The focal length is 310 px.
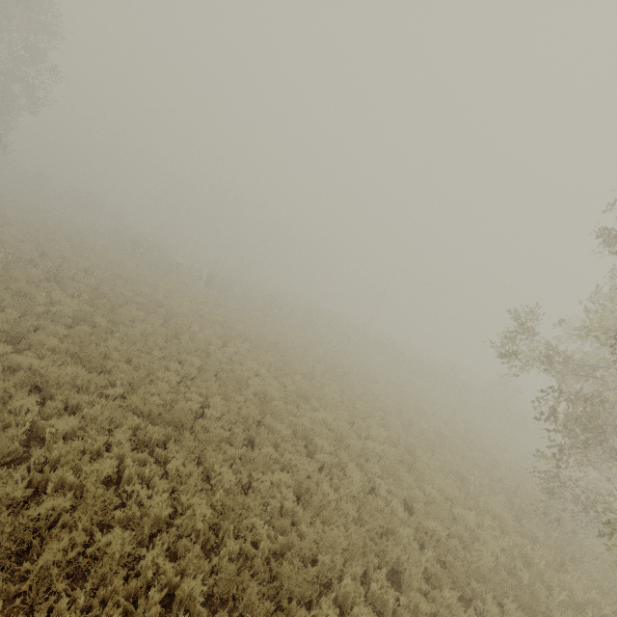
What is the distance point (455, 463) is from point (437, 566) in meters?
6.68

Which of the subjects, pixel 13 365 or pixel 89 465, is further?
pixel 13 365

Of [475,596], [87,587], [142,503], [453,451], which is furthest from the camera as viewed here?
[453,451]

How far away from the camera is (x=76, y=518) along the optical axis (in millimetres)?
4500

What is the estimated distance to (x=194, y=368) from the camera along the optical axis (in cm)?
1038

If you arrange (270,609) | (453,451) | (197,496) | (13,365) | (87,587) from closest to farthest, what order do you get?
1. (87,587)
2. (270,609)
3. (197,496)
4. (13,365)
5. (453,451)

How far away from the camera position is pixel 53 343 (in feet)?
28.0

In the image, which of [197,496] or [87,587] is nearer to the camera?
[87,587]

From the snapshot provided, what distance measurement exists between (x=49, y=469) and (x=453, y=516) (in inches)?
408

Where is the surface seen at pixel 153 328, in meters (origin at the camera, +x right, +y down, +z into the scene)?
(-6.67, 0.85, 13.30)

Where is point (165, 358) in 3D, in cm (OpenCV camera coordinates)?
(-523, 181, 1127)

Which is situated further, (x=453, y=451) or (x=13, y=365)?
(x=453, y=451)

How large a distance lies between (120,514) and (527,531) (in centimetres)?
1155

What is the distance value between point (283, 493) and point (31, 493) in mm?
4496

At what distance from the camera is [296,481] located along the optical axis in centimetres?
711

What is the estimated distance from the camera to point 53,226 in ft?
85.5

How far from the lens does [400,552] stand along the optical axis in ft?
21.6

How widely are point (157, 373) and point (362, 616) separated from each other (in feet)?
26.4

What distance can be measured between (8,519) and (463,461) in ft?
48.4

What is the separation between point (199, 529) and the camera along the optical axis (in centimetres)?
538

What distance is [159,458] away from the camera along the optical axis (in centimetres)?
680
